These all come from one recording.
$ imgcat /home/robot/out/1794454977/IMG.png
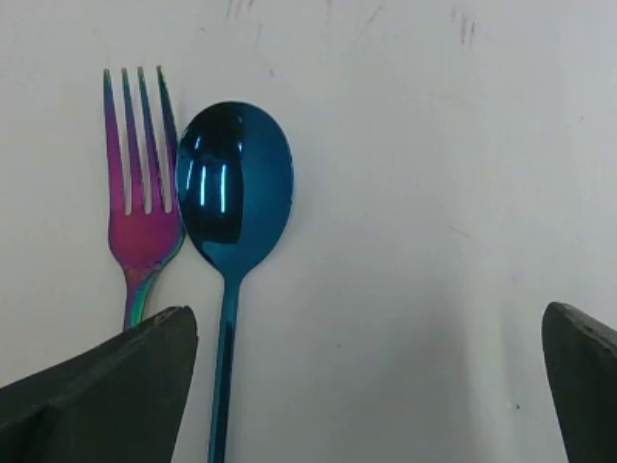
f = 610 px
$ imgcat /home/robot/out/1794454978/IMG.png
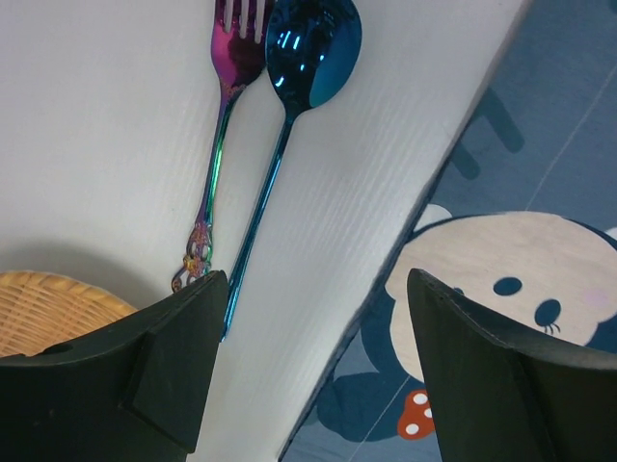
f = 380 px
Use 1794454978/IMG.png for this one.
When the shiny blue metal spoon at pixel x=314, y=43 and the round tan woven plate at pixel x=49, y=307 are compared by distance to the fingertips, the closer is the shiny blue metal spoon.
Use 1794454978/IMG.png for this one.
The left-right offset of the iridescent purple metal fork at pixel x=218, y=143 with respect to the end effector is 49 mm to the left.
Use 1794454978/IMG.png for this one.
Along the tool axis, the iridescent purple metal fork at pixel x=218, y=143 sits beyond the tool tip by 72 mm.
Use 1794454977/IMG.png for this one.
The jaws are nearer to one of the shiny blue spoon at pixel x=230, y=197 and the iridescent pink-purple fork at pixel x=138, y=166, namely the shiny blue spoon.
